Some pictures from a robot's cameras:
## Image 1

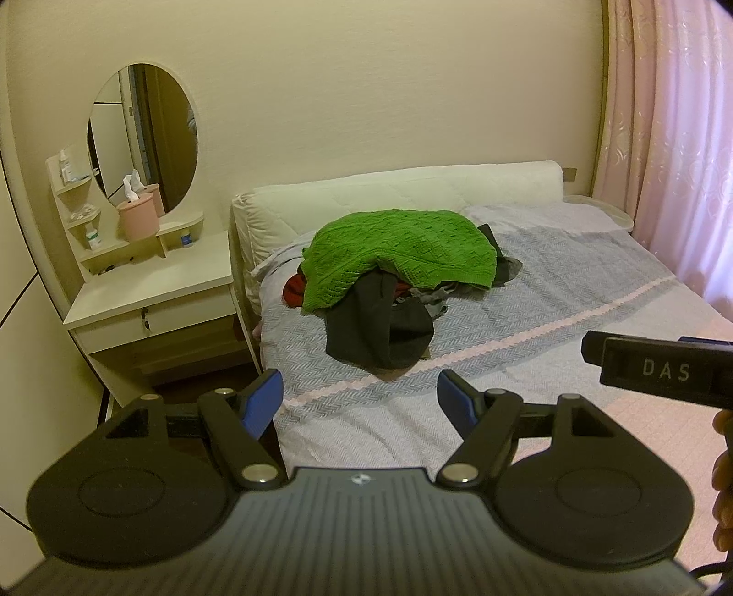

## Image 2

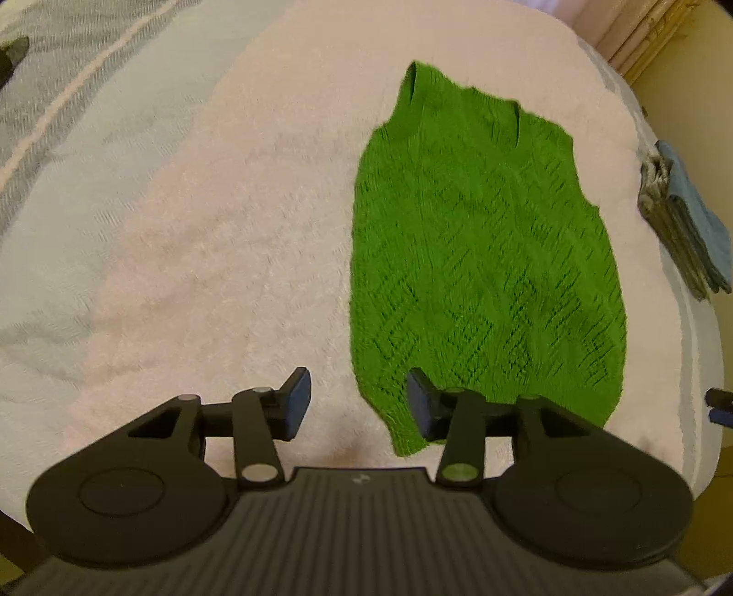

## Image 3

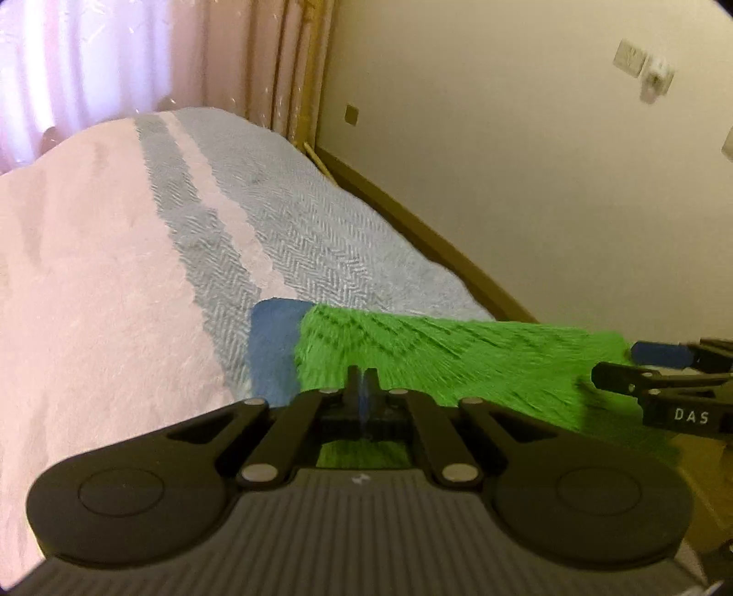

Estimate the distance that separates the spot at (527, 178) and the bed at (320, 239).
~903 millimeters.
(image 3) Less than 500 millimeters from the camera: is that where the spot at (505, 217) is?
No.
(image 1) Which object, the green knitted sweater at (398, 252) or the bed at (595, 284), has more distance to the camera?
The bed.
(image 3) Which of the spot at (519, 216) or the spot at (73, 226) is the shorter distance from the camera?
The spot at (73, 226).
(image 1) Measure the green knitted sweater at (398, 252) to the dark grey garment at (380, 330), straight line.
~178 millimeters.
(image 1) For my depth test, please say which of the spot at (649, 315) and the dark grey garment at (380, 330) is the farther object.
The spot at (649, 315).
